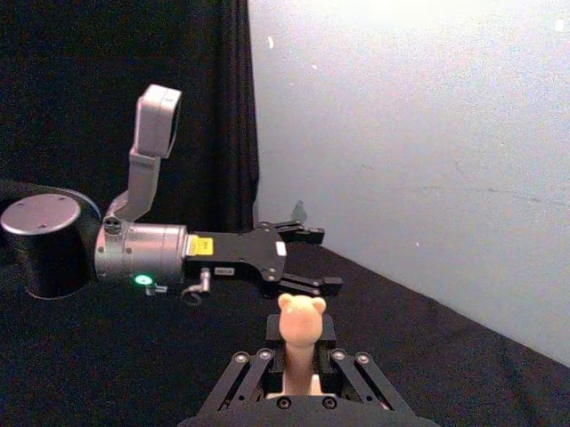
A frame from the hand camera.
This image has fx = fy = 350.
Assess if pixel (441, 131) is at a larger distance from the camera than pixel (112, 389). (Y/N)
Y
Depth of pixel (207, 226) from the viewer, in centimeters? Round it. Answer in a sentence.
The distance from the camera to pixel (207, 226) is 99cm.
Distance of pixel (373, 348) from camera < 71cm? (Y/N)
Y
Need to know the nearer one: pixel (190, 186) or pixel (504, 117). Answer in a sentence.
Between pixel (504, 117) and pixel (190, 186), the nearer to the camera turns out to be pixel (504, 117).
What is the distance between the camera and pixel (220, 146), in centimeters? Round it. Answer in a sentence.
The estimated depth of pixel (220, 146) from the camera is 95cm.
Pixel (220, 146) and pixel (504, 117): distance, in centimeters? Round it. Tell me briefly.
Straight-line distance, pixel (220, 146) to pixel (504, 117): 70cm.
